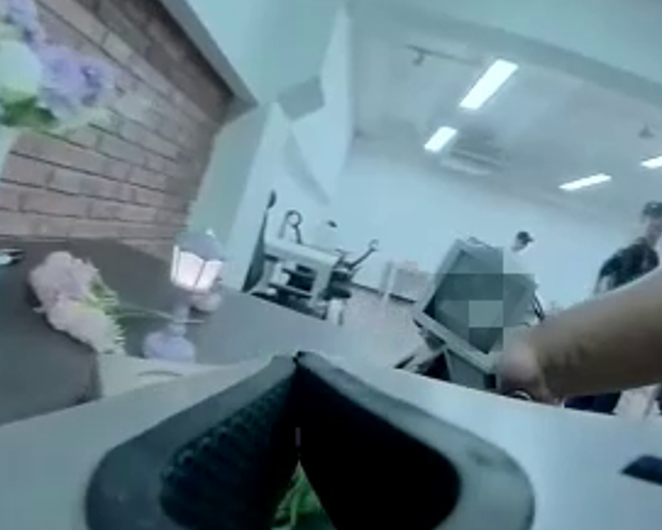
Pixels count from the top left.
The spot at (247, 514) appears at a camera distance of 9.1 cm.
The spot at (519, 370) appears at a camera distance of 24.9 cm.
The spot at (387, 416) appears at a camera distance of 8.5 cm.
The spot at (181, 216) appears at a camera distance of 141.9 cm.
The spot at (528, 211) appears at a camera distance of 555.1 cm.
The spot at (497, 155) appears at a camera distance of 537.0 cm.
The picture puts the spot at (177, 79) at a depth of 101.2 cm.
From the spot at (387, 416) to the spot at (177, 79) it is 122.4 cm.
